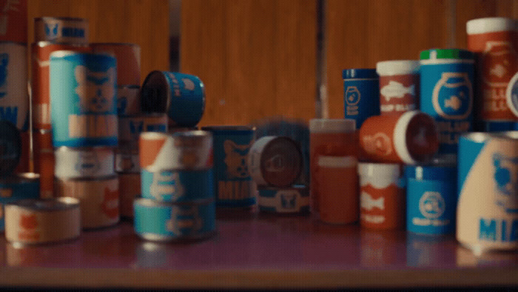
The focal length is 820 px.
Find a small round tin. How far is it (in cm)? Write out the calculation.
Location: (174, 220)
Edges: (135, 219), (215, 221)
Apparent span = √((215 - 135)² + (221 - 219)²) = 80 px
Physical span ≈ 8.9 cm
Depth = focal length · physical span / apparent span = 820 · 8.9 / 80 = 91.2 cm
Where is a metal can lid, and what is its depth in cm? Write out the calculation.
Location: (359, 73)
Edges: (342, 74), (377, 73)
Apparent span = √((377 - 342)² + (74 - 73)²) = 35 px
Physical span ≈ 4.6 cm
Depth = focal length · physical span / apparent span = 820 · 4.6 / 35 = 107.8 cm
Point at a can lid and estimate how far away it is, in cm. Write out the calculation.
Location: (332, 125)
Edges: (309, 125), (355, 125)
Apparent span = 355 - 309 = 46 px
Physical span ≈ 5.9 cm
Depth = focal length · physical span / apparent span = 820 · 5.9 / 46 = 105.2 cm
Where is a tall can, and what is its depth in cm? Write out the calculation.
Location: (448, 93)
Edges: (445, 49), (452, 155)
Apparent span = √((452 - 445)² + (155 - 49)²) = 106 px
Physical span ≈ 12.7 cm
Depth = focal length · physical span / apparent span = 820 · 12.7 / 106 = 98.2 cm
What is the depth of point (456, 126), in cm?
98.3
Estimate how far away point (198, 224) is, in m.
0.916
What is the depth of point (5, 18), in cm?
101.3
